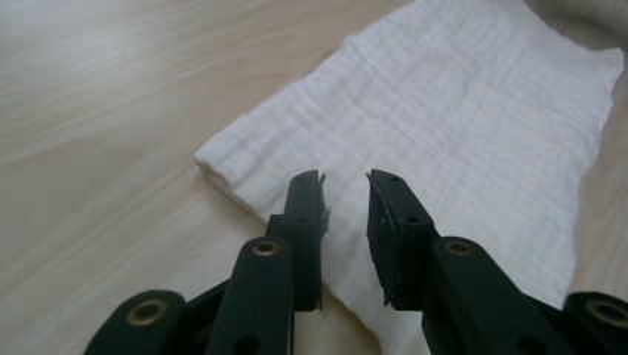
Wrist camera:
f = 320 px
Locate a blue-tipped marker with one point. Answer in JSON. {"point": null}
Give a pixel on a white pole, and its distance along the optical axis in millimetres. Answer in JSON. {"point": null, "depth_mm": null}
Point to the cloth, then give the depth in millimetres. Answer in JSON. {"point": [461, 124], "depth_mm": 175}
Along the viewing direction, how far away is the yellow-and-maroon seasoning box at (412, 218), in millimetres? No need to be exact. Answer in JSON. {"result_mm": null}
